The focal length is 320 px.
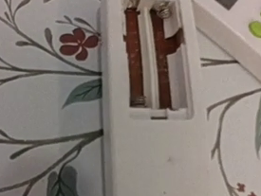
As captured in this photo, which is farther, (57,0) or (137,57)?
(57,0)

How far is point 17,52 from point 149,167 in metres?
0.075

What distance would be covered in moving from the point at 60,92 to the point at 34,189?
1.58 inches

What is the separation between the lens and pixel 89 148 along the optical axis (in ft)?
0.402

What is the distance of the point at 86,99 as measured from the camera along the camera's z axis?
0.129m

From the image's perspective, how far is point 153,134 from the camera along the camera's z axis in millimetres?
102

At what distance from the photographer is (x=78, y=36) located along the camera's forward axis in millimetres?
139

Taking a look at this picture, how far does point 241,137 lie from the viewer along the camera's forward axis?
138 millimetres

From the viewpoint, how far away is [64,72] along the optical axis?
13.2 centimetres

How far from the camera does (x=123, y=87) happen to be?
0.348 ft

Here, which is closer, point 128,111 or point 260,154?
point 128,111

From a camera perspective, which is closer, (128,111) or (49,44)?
(128,111)

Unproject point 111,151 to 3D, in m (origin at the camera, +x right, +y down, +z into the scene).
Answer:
(-0.006, 0.016, 0.098)

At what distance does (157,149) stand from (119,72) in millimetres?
28

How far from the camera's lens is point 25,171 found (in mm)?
114

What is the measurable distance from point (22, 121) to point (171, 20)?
2.77 inches

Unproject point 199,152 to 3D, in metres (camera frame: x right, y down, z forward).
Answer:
(0.023, 0.018, 0.103)
